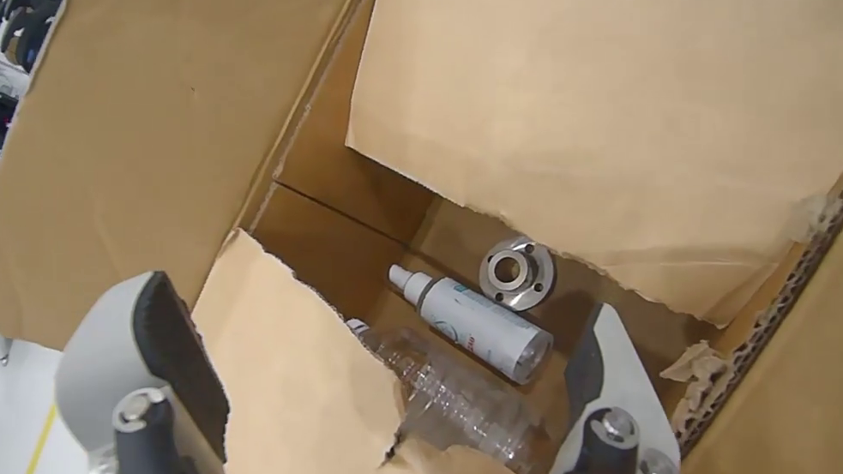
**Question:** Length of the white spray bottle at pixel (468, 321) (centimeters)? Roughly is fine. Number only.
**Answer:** 14

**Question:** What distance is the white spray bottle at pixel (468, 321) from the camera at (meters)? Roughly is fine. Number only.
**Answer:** 0.29

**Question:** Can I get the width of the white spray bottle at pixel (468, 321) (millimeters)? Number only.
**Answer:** 39

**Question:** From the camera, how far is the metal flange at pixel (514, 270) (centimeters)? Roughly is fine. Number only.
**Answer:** 31

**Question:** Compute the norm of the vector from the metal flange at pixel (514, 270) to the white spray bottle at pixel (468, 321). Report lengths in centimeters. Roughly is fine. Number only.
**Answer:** 6

